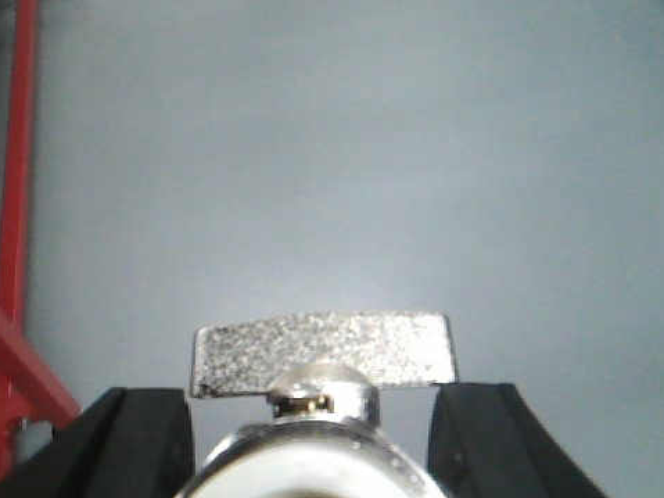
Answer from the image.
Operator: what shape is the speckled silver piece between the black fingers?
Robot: a flat, roughly rectangular bar
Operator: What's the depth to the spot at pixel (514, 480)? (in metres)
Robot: 0.11
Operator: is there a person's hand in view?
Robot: no, there isn't
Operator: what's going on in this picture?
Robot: a shiny silver metal fitting with a flat speckled bar on top sits between two black gripper fingers, over a plain grey surface with a red edge on the left.
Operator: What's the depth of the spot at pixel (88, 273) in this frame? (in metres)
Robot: 1.39
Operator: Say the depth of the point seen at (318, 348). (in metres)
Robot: 0.16
